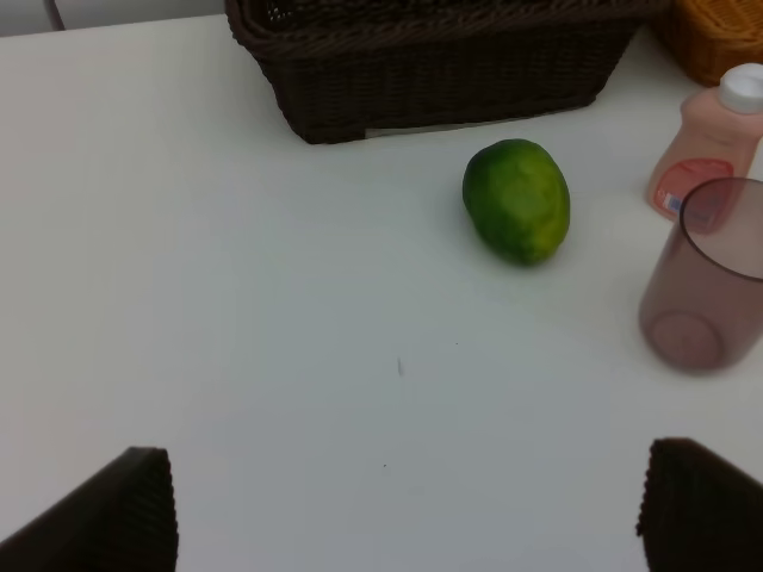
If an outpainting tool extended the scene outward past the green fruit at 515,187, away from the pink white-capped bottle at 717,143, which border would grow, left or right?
Left

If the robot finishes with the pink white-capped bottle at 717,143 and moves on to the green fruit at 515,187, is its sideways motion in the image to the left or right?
Left

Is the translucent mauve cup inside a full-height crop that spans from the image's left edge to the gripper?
No

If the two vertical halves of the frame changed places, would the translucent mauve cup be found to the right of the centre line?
No

